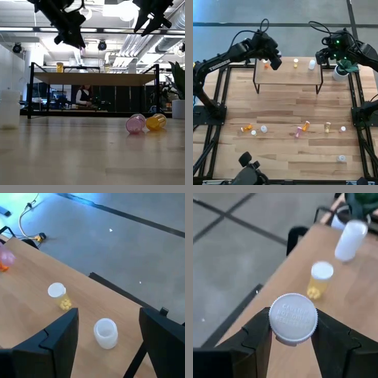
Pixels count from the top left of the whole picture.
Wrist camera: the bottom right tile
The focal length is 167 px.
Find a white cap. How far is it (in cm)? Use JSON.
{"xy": [292, 318], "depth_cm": 8.8}
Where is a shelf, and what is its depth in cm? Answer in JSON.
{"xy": [359, 285], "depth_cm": 26.2}
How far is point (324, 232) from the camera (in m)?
0.326
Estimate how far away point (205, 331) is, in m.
1.225
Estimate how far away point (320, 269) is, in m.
0.206
